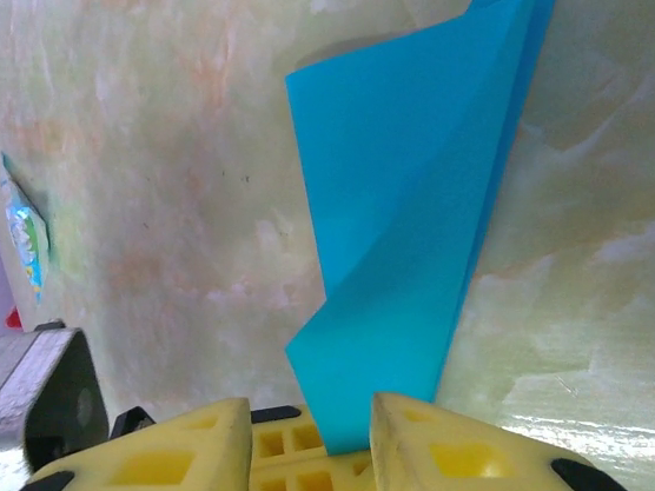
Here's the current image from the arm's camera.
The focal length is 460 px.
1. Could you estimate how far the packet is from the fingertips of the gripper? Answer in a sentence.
The gap from the gripper tips to the packet is around 40.6 cm.
